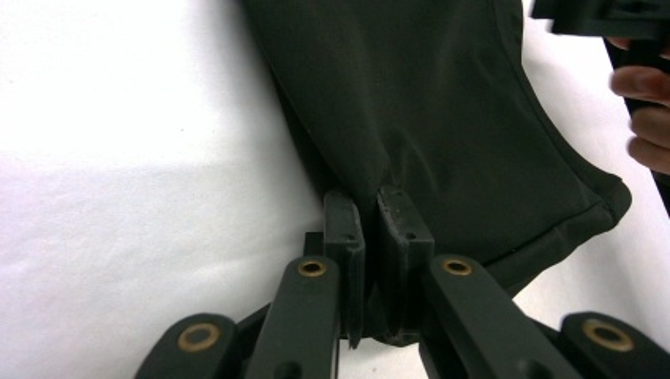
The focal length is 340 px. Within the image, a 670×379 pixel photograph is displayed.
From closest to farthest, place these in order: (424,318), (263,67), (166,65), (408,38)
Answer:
(424,318)
(166,65)
(263,67)
(408,38)

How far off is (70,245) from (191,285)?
31 mm

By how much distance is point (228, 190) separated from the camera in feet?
0.359

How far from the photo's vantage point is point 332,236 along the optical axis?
0.266 feet

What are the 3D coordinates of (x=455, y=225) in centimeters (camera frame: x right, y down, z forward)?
(4.5, 1.3, 12.9)

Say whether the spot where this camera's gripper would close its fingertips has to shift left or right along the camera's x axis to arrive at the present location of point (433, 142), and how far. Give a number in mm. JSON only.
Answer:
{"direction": "right", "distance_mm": 32}

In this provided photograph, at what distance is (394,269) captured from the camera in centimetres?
7.8

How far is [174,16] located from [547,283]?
0.777 feet

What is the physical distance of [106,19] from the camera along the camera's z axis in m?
0.100

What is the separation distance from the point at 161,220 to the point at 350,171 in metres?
0.055

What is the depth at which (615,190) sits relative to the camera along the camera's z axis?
0.573 feet

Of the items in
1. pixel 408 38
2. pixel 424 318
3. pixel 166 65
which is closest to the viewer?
pixel 424 318

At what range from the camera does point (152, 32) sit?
0.351 ft

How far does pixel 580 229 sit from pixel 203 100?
0.577 ft

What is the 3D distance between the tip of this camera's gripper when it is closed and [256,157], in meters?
0.041

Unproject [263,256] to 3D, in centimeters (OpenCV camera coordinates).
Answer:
(-2.3, 2.2, 11.1)

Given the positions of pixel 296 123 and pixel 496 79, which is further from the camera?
pixel 496 79

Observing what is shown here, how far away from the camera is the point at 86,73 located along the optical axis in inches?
3.69

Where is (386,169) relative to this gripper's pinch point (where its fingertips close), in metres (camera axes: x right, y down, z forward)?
(0.008, -0.014, 0.002)

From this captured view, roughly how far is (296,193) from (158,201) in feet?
0.147

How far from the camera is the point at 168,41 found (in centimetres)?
10.9

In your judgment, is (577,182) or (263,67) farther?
(577,182)

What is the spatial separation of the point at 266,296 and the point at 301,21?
0.278 feet

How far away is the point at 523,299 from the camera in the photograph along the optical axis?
0.190 meters

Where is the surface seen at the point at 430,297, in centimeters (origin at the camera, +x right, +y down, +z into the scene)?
(1.9, 2.1, 6.8)

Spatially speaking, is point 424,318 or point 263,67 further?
point 263,67

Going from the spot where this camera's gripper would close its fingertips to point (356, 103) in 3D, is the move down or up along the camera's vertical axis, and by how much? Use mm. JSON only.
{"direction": "up", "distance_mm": 35}
